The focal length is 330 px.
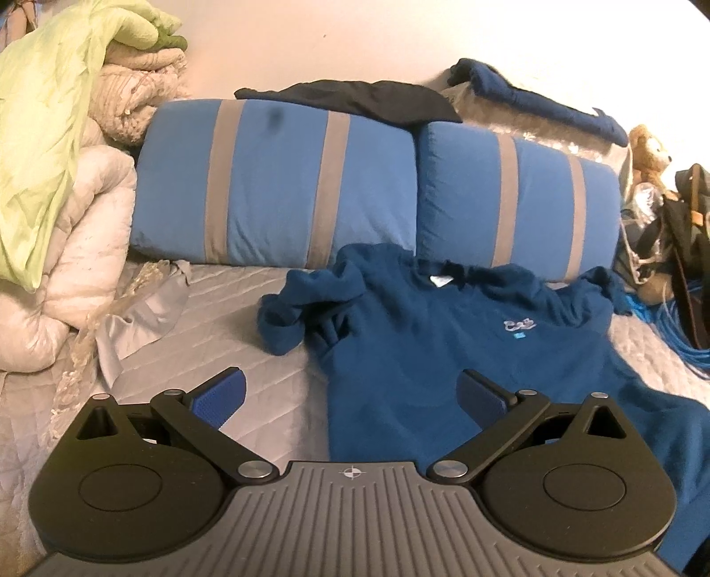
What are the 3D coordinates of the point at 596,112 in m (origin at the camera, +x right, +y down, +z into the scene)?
(0.668, -0.501, 0.602)

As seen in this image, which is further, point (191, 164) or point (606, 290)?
point (606, 290)

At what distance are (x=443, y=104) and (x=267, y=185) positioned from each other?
0.424m

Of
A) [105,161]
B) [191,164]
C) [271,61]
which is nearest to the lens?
[105,161]

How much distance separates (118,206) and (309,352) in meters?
0.403

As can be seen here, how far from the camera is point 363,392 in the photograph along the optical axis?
0.322 m

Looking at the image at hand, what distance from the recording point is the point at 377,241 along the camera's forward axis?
1.986ft

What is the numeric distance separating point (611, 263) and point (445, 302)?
1.801ft

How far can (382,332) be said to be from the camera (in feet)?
1.466

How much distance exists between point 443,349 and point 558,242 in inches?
17.59

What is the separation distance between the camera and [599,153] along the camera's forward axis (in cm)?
68.8

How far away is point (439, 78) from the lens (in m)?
0.775

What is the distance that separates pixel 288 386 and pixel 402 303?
0.716 ft

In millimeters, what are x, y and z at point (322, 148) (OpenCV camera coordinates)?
(-53, -265, 553)

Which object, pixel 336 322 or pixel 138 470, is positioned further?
pixel 336 322

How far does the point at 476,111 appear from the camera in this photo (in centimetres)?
65.5

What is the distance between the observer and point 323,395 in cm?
36.1

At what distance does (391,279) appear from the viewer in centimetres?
53.7

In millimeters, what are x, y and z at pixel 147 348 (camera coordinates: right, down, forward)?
(-277, 72, 381)

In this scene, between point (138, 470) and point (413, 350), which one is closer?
point (138, 470)

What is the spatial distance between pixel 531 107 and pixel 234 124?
661 mm

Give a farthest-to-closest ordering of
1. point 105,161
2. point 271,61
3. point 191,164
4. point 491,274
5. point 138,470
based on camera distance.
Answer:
point 271,61 > point 491,274 > point 191,164 > point 105,161 > point 138,470

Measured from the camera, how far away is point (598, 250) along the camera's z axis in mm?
653
